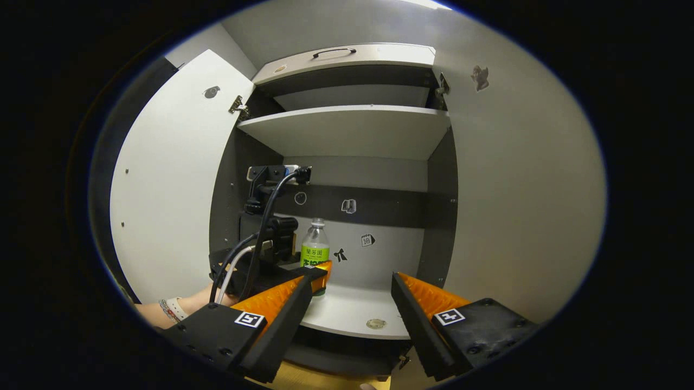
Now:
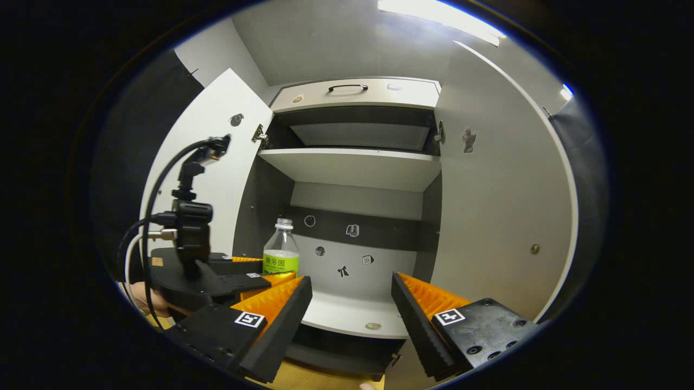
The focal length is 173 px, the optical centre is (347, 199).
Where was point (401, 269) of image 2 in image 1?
[406, 253]
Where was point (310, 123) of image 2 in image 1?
[295, 91]
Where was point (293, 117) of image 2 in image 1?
[276, 87]
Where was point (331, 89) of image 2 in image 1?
[315, 55]
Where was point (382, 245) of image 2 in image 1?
[383, 222]
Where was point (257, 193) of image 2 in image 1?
[238, 169]
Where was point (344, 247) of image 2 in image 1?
[339, 226]
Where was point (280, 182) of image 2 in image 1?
[264, 156]
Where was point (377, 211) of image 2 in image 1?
[376, 183]
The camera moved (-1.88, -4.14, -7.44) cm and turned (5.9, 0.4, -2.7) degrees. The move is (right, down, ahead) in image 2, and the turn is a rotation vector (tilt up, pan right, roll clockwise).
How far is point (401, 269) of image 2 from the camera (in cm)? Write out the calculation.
Same point in image 1: (406, 253)
Lens distortion: too large to triangulate
Depth by eye ≈ 51.0 cm
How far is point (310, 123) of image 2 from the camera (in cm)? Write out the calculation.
Same point in image 1: (295, 91)
Lens distortion: too large to triangulate
Depth by eye ≈ 50.2 cm
